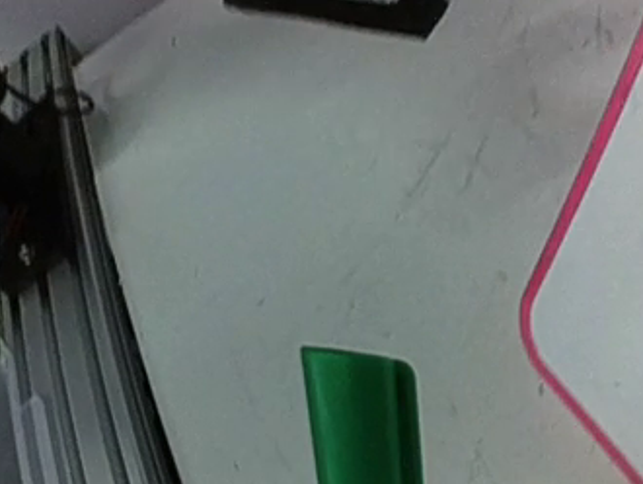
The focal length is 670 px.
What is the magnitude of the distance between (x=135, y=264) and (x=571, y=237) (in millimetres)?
302

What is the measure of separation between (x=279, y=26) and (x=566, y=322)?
14.44 inches

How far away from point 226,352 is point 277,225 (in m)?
0.083

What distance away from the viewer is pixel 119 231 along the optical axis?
1.540 feet

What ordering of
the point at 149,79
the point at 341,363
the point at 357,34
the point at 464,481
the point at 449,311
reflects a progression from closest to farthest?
the point at 341,363
the point at 464,481
the point at 449,311
the point at 357,34
the point at 149,79

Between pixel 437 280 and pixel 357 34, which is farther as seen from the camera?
pixel 357 34

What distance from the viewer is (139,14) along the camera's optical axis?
660 millimetres

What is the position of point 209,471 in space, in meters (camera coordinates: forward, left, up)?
(0.339, 0.061, -0.120)

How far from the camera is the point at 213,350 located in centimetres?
37.8

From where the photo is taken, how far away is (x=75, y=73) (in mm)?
623

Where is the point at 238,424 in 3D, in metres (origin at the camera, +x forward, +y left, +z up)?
(0.346, 0.045, -0.096)

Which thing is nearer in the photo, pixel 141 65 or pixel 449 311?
pixel 449 311

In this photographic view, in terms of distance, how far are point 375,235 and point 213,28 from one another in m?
0.289

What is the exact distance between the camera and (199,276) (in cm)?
41.2

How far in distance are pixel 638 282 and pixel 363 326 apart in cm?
16.3

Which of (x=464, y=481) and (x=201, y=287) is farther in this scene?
(x=201, y=287)

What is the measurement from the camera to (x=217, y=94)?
504 millimetres

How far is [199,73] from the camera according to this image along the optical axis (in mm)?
530

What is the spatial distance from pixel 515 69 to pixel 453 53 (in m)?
0.047

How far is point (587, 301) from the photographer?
231mm

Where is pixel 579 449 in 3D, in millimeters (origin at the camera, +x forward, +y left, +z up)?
(266, -112, -89)

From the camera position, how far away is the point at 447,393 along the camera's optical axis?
1.005ft

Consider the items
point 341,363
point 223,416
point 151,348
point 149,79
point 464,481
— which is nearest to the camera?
point 341,363
